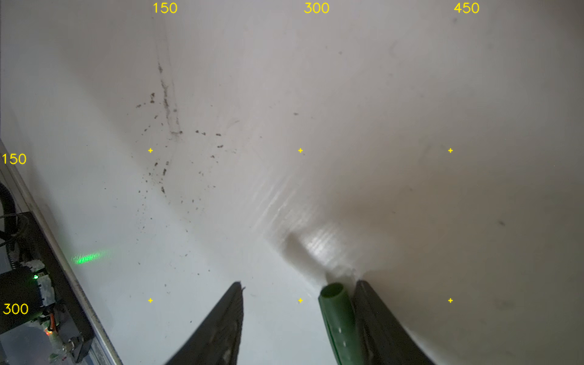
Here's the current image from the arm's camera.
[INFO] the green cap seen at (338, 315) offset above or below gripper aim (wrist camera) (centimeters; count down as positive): +1.0
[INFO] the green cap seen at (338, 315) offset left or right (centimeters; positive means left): -1.9
